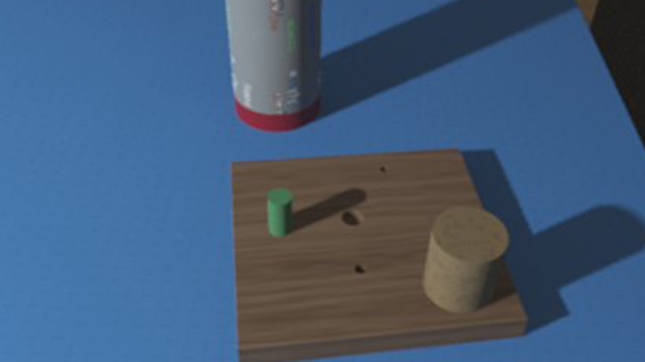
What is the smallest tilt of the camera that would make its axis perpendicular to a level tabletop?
47 degrees
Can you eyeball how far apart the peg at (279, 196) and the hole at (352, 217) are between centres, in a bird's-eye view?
4.1 cm
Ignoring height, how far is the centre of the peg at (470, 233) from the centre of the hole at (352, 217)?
7.2 cm
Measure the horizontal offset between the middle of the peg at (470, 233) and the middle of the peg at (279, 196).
10.3 cm
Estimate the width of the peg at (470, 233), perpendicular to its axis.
3.7 cm
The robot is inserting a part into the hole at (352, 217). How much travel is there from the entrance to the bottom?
0.5 cm
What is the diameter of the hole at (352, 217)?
1.3 cm
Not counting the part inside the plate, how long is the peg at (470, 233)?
3.9 cm
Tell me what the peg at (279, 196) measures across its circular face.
1.3 cm
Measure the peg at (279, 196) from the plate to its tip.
2.5 cm
